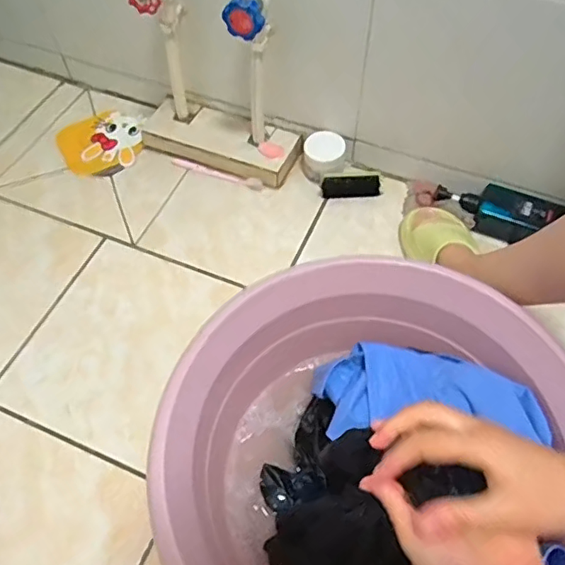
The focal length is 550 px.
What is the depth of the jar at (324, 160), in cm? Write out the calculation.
Opposite edges: (318, 130), (318, 183)
Actual span across the line of sight ≈ 9.3 cm
Span in the image = 183 − 130 = 53 px
Depth = focal length × actual span / span in the image = 550 × 9.3 / 53 = 96.5 cm
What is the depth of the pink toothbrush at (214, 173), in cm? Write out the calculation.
Opposite edges: (172, 158), (264, 187)
Actual span across the line of sight ≈ 17.1 cm
Span in the image = √((264 − 172)² + (187 − 158)²) = 96 px
Depth = focal length × actual span / span in the image = 550 × 17.1 / 96 = 98.0 cm
